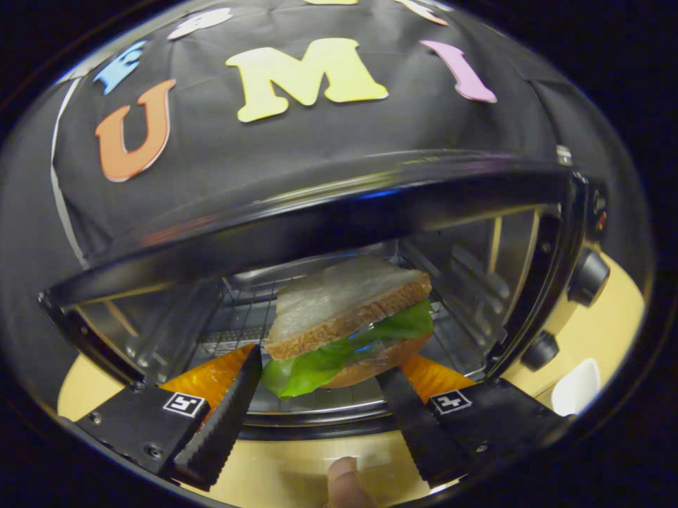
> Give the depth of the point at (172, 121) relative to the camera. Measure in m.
0.319 m
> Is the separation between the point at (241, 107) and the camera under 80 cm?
Yes
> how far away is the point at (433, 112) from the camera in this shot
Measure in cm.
42.1 cm
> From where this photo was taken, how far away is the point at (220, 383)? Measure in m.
0.088 m
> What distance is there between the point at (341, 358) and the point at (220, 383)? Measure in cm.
6.7 cm
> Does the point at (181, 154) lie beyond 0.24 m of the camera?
Yes
